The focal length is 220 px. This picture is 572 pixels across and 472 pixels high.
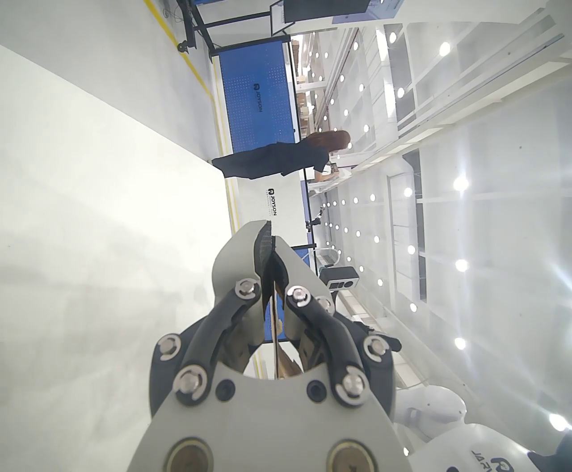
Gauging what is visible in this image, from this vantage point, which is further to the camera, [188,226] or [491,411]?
[491,411]

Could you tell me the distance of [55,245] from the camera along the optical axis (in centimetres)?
16.4

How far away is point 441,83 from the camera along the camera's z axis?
328.7 cm

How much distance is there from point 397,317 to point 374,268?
4.712 ft

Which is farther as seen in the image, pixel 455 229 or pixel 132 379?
pixel 455 229

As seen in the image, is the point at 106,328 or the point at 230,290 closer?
the point at 230,290

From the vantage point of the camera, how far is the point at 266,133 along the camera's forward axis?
10.080 ft

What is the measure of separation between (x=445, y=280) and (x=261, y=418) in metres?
5.540

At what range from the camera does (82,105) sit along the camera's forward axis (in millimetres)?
196

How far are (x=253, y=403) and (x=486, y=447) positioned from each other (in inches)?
22.80

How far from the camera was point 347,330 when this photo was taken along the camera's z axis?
7.6cm

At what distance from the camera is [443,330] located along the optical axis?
442.5cm

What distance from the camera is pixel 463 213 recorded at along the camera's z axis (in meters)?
3.739

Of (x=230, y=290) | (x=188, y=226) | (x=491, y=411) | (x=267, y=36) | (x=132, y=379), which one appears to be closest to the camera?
(x=230, y=290)

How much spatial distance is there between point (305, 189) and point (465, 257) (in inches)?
131.03

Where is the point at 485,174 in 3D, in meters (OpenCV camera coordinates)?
(3.467, -1.062, 3.270)

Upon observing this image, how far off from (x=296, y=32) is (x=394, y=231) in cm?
459.4

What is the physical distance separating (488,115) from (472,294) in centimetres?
303.8

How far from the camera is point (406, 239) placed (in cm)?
502.2

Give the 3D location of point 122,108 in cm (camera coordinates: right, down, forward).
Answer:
(-84.4, -73.5, 113.7)

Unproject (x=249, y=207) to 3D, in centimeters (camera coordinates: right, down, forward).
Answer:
(-36.1, -49.0, 325.5)

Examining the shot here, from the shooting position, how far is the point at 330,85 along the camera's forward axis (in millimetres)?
5323

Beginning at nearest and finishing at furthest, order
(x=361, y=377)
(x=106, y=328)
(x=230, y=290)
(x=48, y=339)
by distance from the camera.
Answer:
(x=361, y=377), (x=230, y=290), (x=48, y=339), (x=106, y=328)
